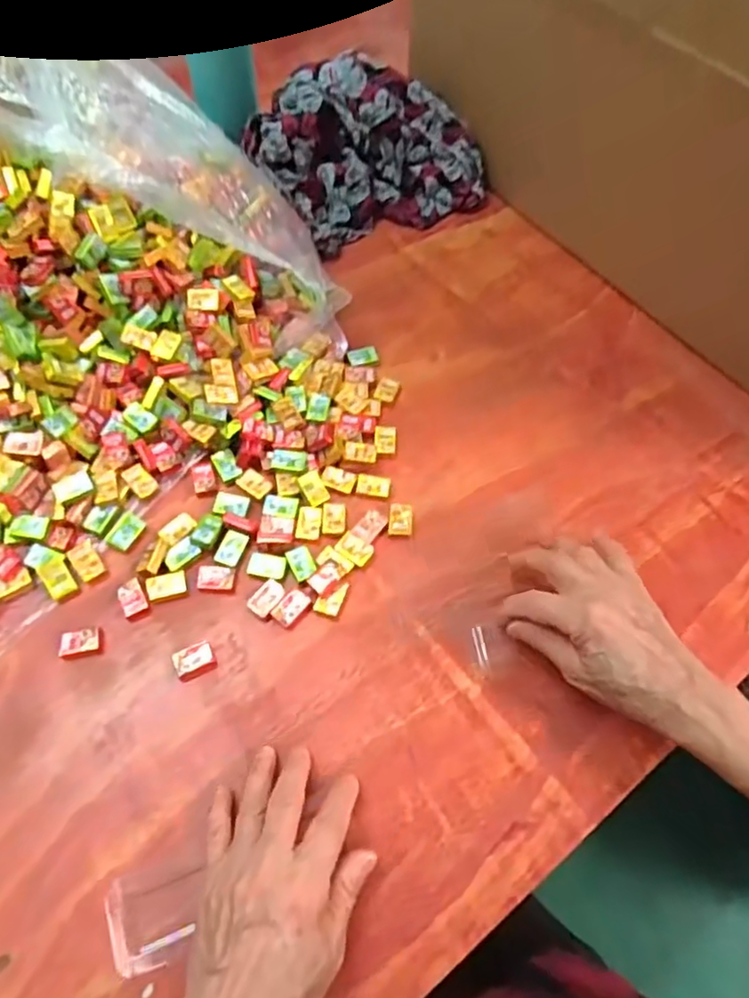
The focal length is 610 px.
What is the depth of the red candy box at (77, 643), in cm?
40.4
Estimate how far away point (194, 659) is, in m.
0.398
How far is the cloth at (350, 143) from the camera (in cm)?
61.3
